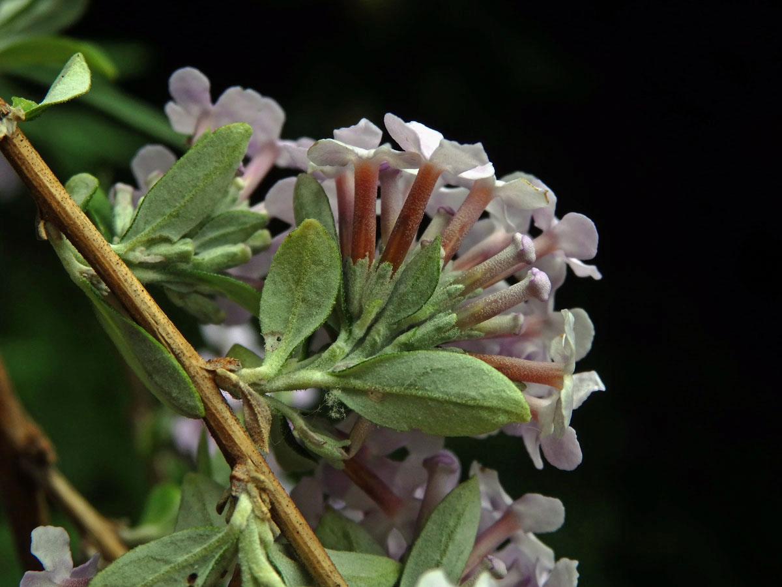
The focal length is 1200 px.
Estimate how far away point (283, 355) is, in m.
0.10
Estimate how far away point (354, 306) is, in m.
0.10
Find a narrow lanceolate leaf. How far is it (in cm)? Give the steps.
Pixel: (430, 392)
Endpoints: (322, 382), (527, 406)
Apparent size = √((527 - 322)² + (406 - 382)²) = 206 px
Real size ≈ 1.7 cm
Depth = focal length × real size / apparent size = 1200 × 1.7 / 206 = 9.9 cm
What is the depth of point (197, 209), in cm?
10.8
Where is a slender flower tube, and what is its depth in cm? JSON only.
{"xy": [504, 299], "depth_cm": 10.4}
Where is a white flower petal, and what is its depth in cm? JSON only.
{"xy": [52, 550], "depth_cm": 9.8}
